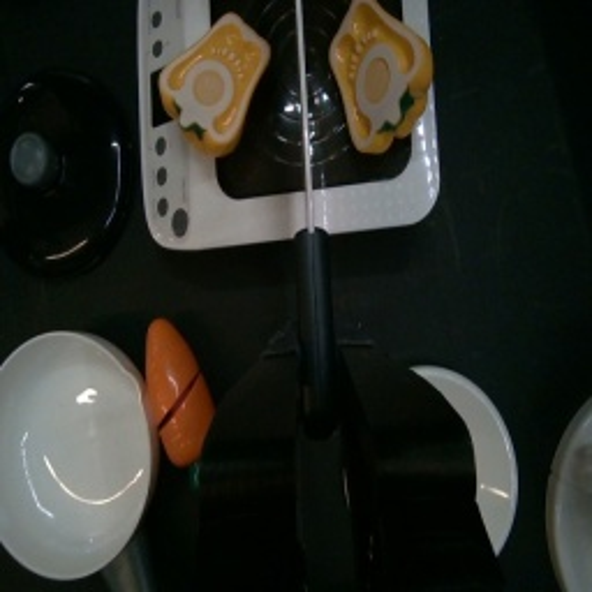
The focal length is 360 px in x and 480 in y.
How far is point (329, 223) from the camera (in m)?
0.207
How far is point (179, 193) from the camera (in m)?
0.215
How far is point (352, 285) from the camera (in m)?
0.229
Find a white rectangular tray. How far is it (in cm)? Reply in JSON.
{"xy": [290, 216], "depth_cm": 20.9}
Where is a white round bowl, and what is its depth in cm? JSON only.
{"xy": [65, 452], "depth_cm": 23.2}
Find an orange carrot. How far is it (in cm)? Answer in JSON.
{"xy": [179, 385], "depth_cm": 21.4}
